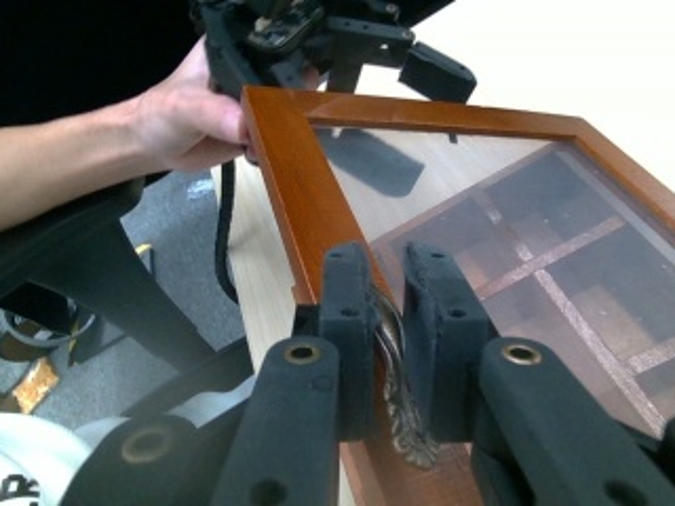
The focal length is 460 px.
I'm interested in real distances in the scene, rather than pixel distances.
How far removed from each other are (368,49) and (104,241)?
1.004ft

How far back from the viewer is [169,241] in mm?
1727

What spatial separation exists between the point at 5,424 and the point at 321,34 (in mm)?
372

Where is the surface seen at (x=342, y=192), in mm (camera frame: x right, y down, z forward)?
(2, -23, 173)

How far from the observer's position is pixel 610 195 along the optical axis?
0.758ft

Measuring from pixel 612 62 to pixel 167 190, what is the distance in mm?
1823

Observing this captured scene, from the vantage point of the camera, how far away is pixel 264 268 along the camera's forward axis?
384 millimetres

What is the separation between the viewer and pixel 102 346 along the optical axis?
160.8 centimetres

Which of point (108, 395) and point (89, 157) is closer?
point (89, 157)

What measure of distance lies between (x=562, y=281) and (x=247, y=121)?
0.145m

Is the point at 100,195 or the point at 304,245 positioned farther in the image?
the point at 100,195

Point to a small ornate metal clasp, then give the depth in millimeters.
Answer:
(403, 429), 93 millimeters

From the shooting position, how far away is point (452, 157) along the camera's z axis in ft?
0.712

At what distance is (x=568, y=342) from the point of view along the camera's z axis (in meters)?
0.162

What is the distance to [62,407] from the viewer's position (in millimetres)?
1545

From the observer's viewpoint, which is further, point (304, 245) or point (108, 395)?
point (108, 395)

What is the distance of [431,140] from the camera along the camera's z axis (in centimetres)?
21.9

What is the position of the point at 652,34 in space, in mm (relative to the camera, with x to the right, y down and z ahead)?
(242, -168, 346)
